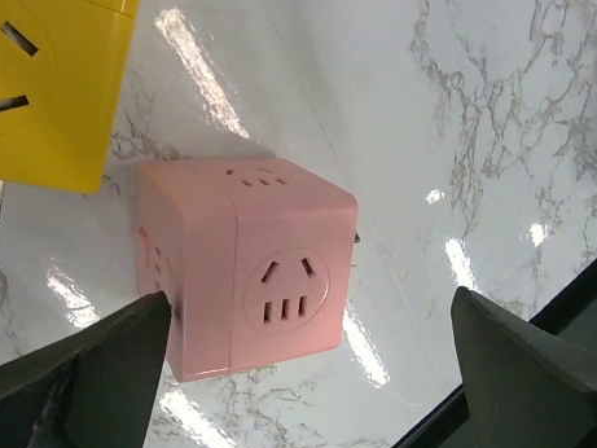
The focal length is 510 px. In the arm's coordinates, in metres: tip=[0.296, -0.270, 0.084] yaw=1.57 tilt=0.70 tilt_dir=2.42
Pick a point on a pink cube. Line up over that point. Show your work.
Pink cube: pixel (249, 266)
Going straight down, the gripper lands at: (285, 282)
Error right in the picture: about -0.012 m
Error up in the picture: about 0.008 m
Picture right, in the arm's axes = (cos(yaw), sin(yaw)) = (cos(1.57), sin(1.57)) = (0.001, 1.000)
Picture up, in the arm's axes = (-sin(yaw), cos(yaw)) = (-1.000, 0.001)
Move = error right * picture right + error up * picture up = -0.012 * (0.001, 1.000) + 0.008 * (-1.000, 0.001) = (-0.008, -0.012) m
Target = tip + move = (0.296, -0.270) + (-0.008, -0.012) = (0.288, -0.282) m
Distance to move = sqrt((-0.008)^2 + (-0.012)^2) = 0.014 m
Lined up already (within 0.02 m)? 0.014 < 0.02, so yes
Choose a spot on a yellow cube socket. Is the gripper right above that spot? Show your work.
Yellow cube socket: pixel (3, 56)
Going straight down, the gripper lands at: (285, 282)
Error right in the picture: about -0.065 m
Error up in the picture: about 0.069 m
Picture right, in the arm's axes = (cos(yaw), sin(yaw)) = (cos(1.57), sin(1.57)) = (0.001, 1.000)
Picture up, in the arm's axes = (-sin(yaw), cos(yaw)) = (-1.000, 0.001)
Move = error right * picture right + error up * picture up = -0.065 * (0.001, 1.000) + 0.069 * (-1.000, 0.001) = (-0.069, -0.065) m
Target = tip + move = (0.296, -0.270) + (-0.069, -0.065) = (0.227, -0.335) m
Distance to move = sqrt((-0.069)^2 + (-0.065)^2) = 0.095 m
Lined up (within 0.02 m)? 0.095 >= 0.02, so no
